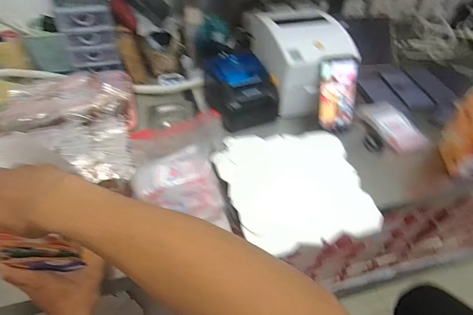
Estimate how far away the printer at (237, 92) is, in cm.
71.8
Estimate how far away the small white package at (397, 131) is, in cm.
69.5
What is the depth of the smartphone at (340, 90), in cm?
66.2
